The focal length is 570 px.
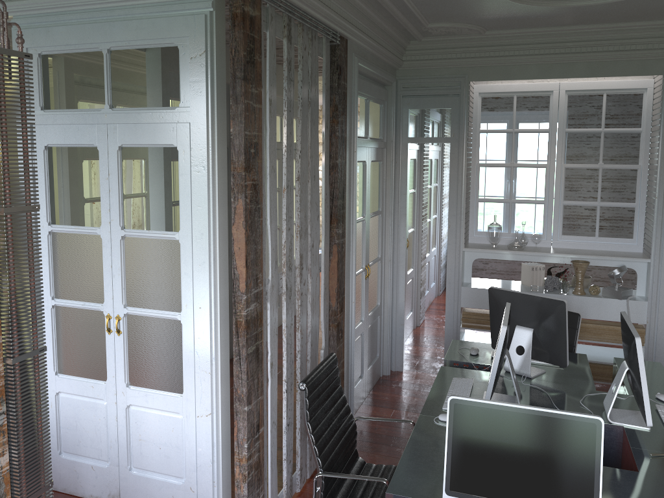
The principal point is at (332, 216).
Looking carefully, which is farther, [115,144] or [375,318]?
[375,318]

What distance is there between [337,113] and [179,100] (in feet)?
3.67

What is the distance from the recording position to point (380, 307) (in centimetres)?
514

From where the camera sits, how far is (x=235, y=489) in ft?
8.85

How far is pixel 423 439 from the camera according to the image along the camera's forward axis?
8.60 ft

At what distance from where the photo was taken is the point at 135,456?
3.24 meters

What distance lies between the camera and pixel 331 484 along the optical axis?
2.60 meters

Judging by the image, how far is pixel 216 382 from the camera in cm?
302

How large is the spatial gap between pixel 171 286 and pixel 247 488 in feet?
3.53

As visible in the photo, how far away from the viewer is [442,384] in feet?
10.7

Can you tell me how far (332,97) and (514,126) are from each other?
7.31 ft

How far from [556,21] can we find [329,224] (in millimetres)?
2252

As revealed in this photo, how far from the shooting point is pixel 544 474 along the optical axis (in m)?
1.83

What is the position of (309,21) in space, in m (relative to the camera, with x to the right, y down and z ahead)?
(-0.12, -1.07, 3.12)

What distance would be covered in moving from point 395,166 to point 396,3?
5.81 ft

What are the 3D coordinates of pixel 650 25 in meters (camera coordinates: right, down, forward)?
(2.35, -1.41, 4.25)

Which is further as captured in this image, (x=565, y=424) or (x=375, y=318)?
(x=375, y=318)

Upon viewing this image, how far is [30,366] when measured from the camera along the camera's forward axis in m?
1.55

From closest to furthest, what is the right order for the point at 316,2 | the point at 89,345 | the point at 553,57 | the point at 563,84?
the point at 316,2
the point at 89,345
the point at 553,57
the point at 563,84

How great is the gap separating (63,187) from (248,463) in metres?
1.81

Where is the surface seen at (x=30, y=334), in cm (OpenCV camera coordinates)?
(-82, 32, 156)

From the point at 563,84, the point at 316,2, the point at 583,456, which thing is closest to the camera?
the point at 583,456

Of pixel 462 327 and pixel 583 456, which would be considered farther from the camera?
pixel 462 327
